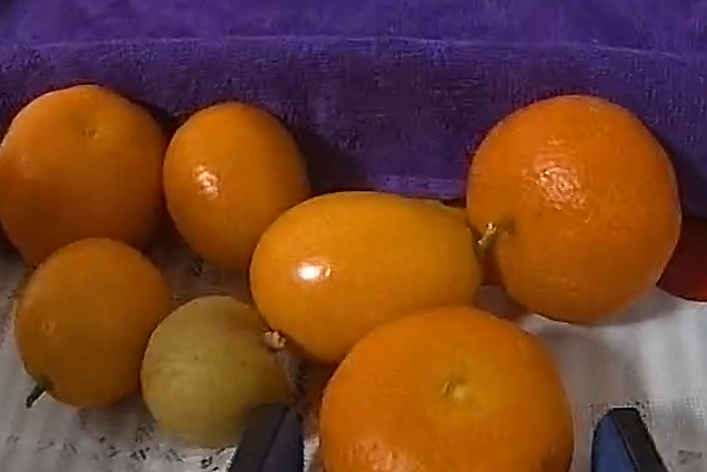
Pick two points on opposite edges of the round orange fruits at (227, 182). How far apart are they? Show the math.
True size ≈ 3.2 cm
Edges: (183, 241), (276, 118)
Size in pixels = √((276 − 183)² + (241 − 118)²) = 154 px
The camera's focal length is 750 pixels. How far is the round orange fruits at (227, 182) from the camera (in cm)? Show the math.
Distance from the camera = focal length × true size ÷ size in pixels = 750 × 3.2 ÷ 154 = 15.6 cm
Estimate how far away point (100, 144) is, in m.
0.145
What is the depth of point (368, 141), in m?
0.158
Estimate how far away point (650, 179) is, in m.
0.126
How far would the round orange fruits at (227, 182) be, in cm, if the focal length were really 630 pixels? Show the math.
Distance from the camera = focal length × true size ÷ size in pixels = 630 × 3.2 ÷ 154 = 13.1 cm
